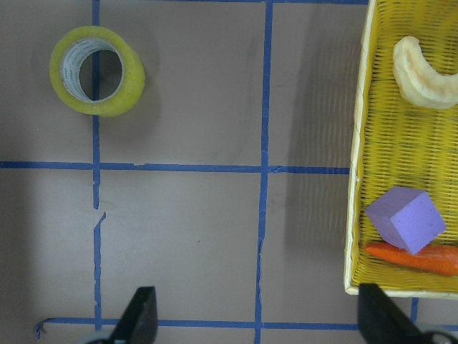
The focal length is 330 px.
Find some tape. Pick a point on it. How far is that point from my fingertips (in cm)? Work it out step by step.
Where the fingertips would meet: at (255, 293), depth ≈ 16.0 cm
Tape: at (83, 41), depth ≈ 42.2 cm
Ahead = object depth - fingertip depth = 42.2 - 16.0 = 26.2 cm
Right of the fingertips ≈ -19.9 cm
Down from the fingertips ≈ -22.6 cm
Total distance = √(ahead² + right² + down²) = √(26.2² + (-19.9)² + (-22.6)²) = 39.9 cm
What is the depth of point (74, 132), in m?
0.480
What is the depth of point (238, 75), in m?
0.469
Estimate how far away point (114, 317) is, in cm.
50.8
